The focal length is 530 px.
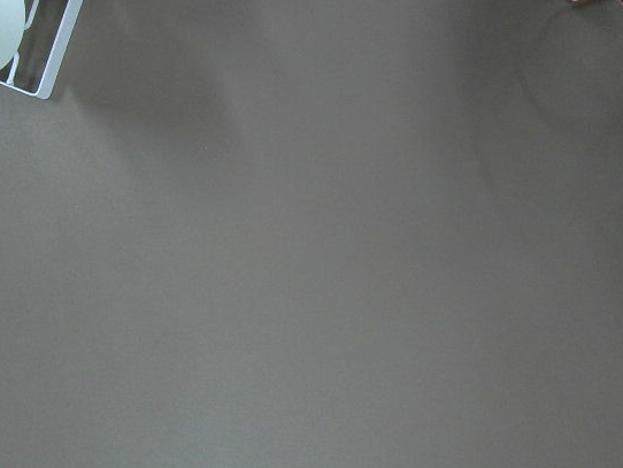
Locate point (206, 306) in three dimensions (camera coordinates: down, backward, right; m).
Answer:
(0.053, -0.392, -0.077)

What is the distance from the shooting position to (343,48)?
372 millimetres

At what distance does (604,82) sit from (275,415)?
32.1 centimetres

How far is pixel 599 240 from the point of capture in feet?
1.178

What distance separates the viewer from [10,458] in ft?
1.368

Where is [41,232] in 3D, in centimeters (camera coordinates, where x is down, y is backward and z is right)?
(-0.1, -40.5, -20.6)

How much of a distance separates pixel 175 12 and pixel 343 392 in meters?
0.300

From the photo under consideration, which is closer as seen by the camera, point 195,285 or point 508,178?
point 508,178

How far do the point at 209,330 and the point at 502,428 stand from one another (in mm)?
217

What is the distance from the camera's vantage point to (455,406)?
375 millimetres

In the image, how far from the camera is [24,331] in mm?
410

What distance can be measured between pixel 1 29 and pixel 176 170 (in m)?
0.139

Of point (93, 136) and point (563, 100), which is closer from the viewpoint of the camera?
point (563, 100)

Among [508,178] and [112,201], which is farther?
[112,201]

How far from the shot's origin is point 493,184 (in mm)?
365

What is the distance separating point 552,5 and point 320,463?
1.162 ft

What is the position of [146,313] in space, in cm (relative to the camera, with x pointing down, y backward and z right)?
(5.9, -39.8, -12.3)

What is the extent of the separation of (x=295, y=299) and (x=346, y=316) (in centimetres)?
3.8

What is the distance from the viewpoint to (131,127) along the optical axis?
392mm

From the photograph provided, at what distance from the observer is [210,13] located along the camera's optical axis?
1.251 feet

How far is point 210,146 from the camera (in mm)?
386
